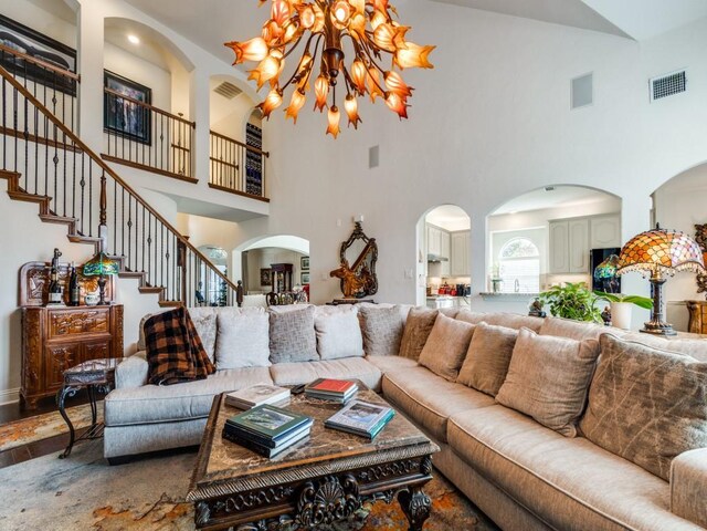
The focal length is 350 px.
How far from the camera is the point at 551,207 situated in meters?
7.04

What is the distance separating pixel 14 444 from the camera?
249cm

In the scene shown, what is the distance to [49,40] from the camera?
5477mm

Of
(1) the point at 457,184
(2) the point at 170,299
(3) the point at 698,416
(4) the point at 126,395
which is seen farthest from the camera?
(2) the point at 170,299

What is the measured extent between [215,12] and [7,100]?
9.90 feet

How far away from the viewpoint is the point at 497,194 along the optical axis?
14.5ft

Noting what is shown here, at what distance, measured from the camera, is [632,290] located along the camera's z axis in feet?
11.8

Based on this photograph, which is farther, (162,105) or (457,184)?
(162,105)

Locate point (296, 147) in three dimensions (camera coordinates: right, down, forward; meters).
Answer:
(-1.11, -2.30, 6.88)

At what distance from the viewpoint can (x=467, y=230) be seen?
7973 mm

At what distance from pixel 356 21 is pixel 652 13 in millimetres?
3124

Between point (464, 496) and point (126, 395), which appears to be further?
point (126, 395)

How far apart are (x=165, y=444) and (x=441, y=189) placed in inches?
168

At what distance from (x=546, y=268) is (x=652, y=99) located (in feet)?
13.9

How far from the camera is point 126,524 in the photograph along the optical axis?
1.66 m

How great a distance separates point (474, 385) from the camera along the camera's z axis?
2.22 meters

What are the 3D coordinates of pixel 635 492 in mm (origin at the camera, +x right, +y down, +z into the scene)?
(927, 746, 1155)

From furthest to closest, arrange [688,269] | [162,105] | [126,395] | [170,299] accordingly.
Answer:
1. [162,105]
2. [170,299]
3. [126,395]
4. [688,269]

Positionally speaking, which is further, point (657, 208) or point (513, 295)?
point (657, 208)

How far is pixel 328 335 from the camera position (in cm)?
313

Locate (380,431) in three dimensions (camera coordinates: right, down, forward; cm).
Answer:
(12, 71, 150)

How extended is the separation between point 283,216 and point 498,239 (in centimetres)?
476

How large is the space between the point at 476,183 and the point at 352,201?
7.02ft
